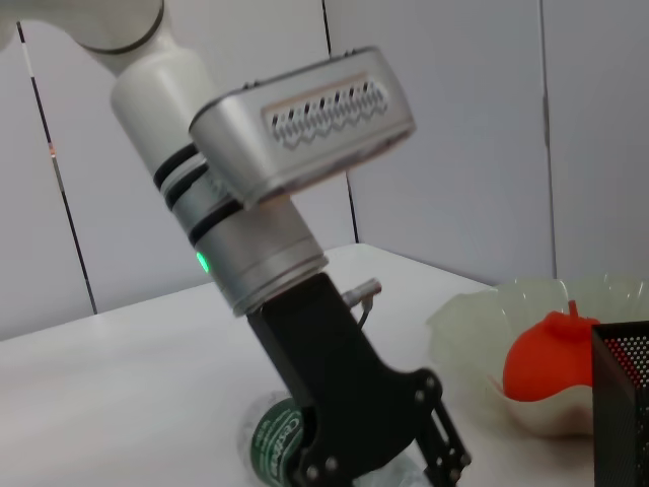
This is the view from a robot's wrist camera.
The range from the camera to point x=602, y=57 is 52.2cm.
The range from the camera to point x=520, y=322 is 54.6cm.
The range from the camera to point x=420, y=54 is 73.6cm.
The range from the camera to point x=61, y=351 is 72.6cm.
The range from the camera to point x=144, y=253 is 88.0cm.
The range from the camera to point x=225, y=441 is 48.5cm.
